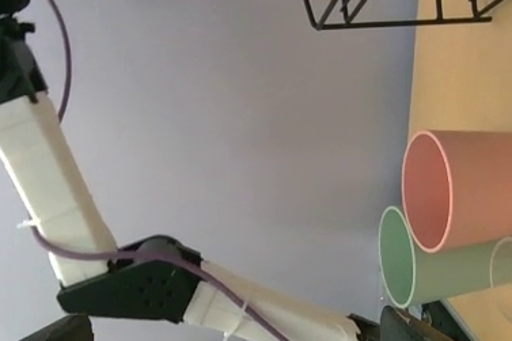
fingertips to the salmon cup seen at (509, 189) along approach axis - 16.7 centimetres
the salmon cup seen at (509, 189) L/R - right
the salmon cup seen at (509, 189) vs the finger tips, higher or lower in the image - higher
